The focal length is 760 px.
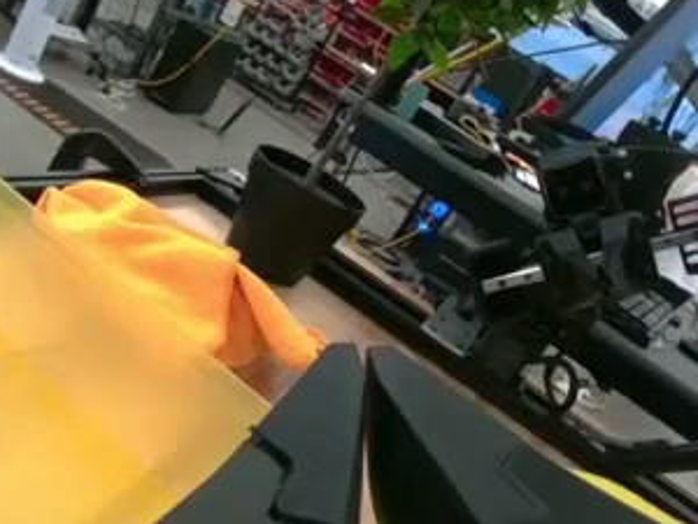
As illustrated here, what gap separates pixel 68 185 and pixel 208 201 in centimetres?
21.9

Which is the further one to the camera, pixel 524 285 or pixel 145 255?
pixel 524 285

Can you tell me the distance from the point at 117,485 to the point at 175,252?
0.20 metres

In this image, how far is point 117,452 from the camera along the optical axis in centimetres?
32.0

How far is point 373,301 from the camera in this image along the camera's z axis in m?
0.70

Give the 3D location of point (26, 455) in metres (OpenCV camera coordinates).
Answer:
(-0.129, 0.077, 0.292)

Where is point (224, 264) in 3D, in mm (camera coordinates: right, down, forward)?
(-80, 1, 478)

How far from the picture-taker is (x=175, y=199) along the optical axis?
0.71m

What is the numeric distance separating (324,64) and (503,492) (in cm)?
402.0

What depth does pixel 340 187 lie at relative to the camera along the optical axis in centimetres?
70.9

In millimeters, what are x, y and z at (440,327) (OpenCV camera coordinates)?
(82, 59, 697)

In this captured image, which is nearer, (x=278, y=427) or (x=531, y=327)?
(x=278, y=427)

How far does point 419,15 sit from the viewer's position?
2.214ft

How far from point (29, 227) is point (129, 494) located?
0.17 metres

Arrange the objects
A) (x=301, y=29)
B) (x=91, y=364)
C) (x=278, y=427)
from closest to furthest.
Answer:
(x=278, y=427), (x=91, y=364), (x=301, y=29)

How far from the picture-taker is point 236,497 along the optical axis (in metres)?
0.06

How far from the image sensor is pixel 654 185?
56.2 cm

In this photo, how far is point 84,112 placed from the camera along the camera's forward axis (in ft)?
9.41

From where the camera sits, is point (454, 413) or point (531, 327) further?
point (531, 327)

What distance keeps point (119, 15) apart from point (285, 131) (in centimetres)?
97.9

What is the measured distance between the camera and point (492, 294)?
672 millimetres

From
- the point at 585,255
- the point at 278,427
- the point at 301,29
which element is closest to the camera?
the point at 278,427

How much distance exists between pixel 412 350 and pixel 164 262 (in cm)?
28.7
